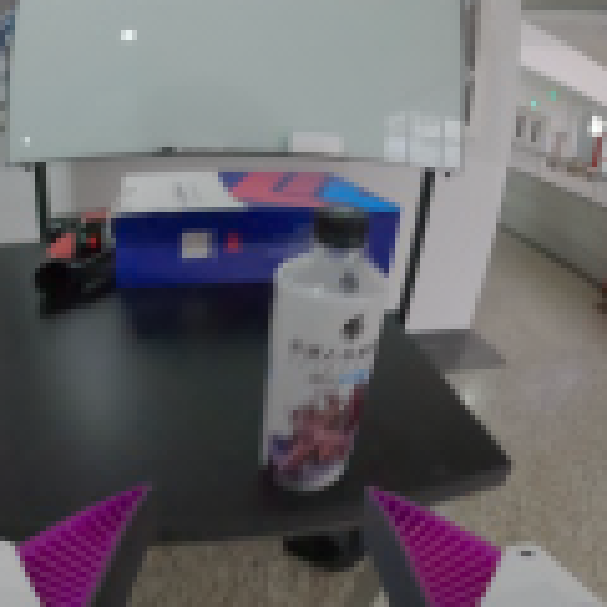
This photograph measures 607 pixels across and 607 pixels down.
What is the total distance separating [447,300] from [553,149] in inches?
145.68

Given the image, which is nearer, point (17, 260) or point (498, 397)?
point (17, 260)

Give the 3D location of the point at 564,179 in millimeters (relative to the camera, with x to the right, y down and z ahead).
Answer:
(2950, -1409, 4183)

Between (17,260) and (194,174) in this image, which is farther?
(194,174)

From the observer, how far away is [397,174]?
1.60 meters

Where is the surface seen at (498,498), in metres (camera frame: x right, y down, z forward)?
(0.668, 0.633, 1.272)

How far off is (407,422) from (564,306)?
124.39 inches

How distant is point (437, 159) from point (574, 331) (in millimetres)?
2058

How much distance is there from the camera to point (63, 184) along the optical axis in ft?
4.22

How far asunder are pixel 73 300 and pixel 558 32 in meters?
5.31

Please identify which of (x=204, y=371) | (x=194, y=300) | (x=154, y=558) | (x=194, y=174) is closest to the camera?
(x=204, y=371)

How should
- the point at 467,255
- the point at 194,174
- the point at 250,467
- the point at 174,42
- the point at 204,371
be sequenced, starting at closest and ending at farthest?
1. the point at 250,467
2. the point at 204,371
3. the point at 194,174
4. the point at 174,42
5. the point at 467,255

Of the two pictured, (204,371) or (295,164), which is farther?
(295,164)

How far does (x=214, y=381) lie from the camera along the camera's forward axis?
15.61 inches

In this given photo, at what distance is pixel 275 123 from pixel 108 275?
63.2 cm

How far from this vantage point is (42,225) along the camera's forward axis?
41.50 inches

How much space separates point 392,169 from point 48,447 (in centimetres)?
152.5

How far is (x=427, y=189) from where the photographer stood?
134.9 cm

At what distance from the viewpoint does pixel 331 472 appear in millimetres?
293

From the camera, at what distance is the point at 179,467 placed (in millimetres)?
297

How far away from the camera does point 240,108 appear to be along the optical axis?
98.0 cm

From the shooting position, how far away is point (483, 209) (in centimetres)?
184.2

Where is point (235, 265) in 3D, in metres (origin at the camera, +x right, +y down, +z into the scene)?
(-0.093, -0.053, 0.601)
